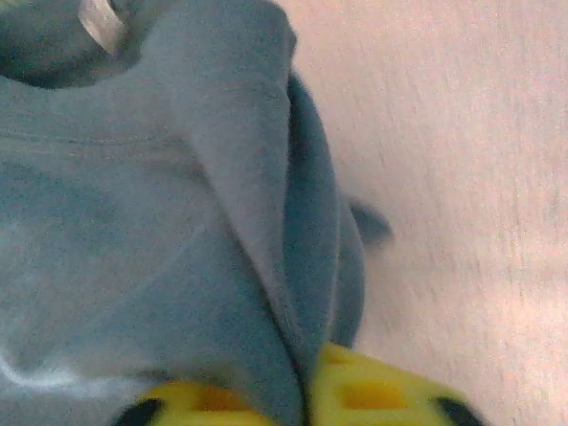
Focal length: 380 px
Say which is nearer to the lens: the point at x=373, y=213 or the point at x=261, y=221.
Answer: point at x=261, y=221
In this picture, how far from the camera is the point at x=406, y=397 in centimetres? Just the number.
Answer: 6.2
Please identify which of the point at x=197, y=392 and the point at x=445, y=170 is nearest the camera.
Answer: point at x=197, y=392
The point at x=406, y=397 from the point at x=424, y=406, distance in centimetres? Just the number.
Answer: 0.3
Which is at a greater distance from the camera, the point at x=424, y=406 or the point at x=375, y=141?
Answer: point at x=375, y=141
